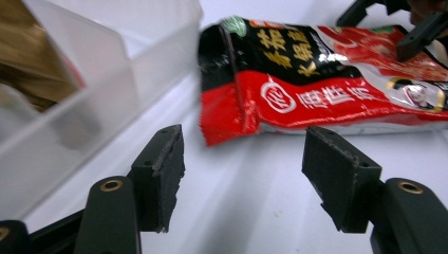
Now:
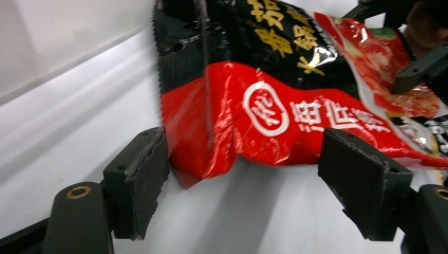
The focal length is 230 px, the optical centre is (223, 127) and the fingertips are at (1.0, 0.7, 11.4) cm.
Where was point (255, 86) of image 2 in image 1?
[268, 85]
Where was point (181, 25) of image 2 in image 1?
[215, 55]
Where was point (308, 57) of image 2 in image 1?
[306, 66]
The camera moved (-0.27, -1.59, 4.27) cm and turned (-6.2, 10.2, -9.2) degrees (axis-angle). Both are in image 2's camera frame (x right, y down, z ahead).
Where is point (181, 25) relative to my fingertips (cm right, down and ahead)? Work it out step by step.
Match in image 1: (215, 55)
Lens distortion: small
Without the rotation = (215, 55) rotated by (6.2, -10.2, 9.2) degrees = (187, 21)
Disparity in x = 187 - 181 = 6 px, too small to triangulate
Depth ≈ 11.5 cm
Right of the camera = (x - centre x) * depth / focal length = (181 - 223) * 11.5 / 230 = -2.1 cm
Down from the camera = (y - centre y) * depth / focal length = (25 - 127) * 11.5 / 230 = -5.1 cm
From the fingertips = (right, down, depth) - fingertips = (-2.1, -5.1, 11.5) - (1.0, 0.7, 11.4) = (-3.1, -5.8, 0.1) cm
Between the fingers? no
